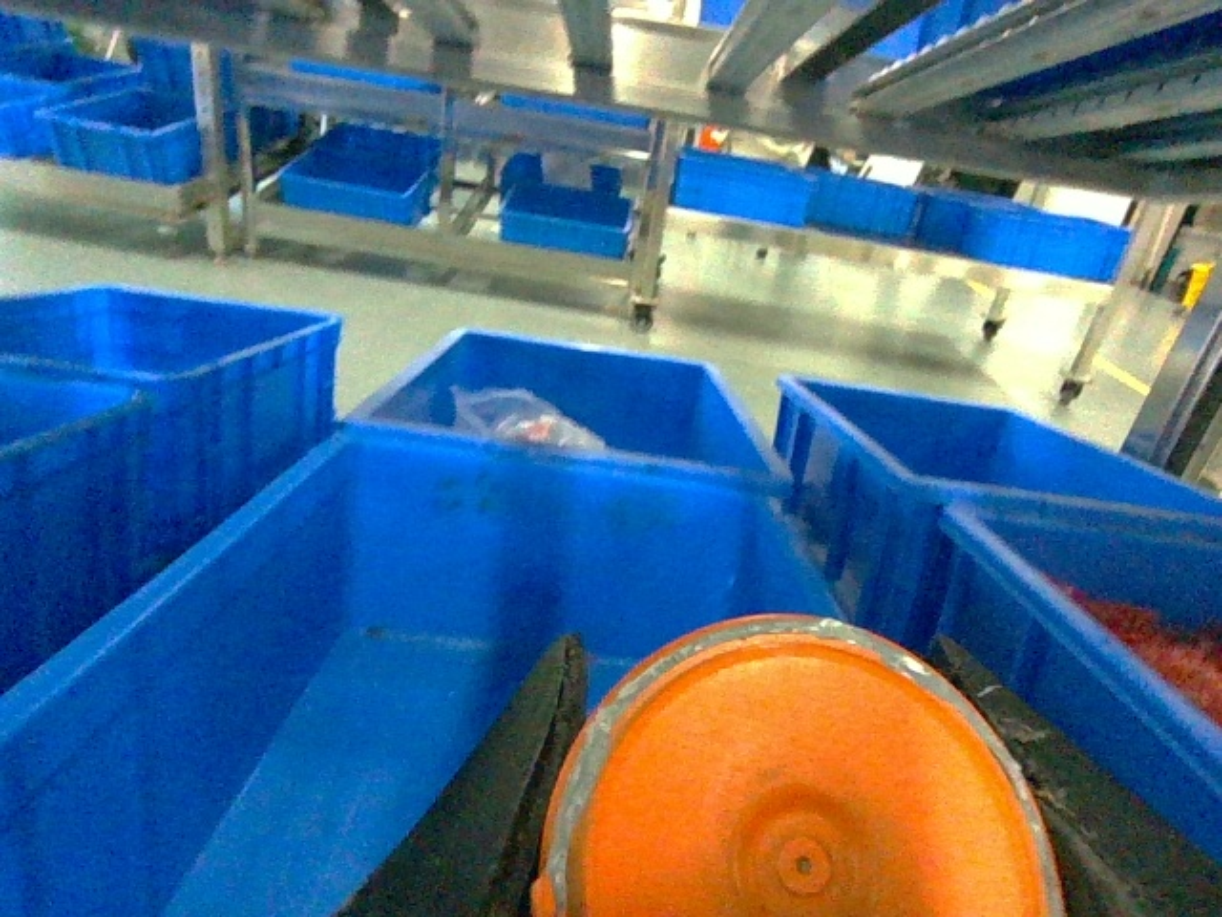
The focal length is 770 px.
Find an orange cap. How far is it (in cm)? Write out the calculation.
Pixel: (802, 784)
Opposite edges: (562, 765), (1016, 765)
Size in pixels = 1016 - 562 = 454 px
Physical size ≈ 4.0 cm
Depth = focal length × physical size / size in pixels = 770 × 4.0 / 454 = 6.8 cm
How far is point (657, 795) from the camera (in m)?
0.07
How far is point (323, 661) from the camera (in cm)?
55.4
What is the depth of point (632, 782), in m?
0.07
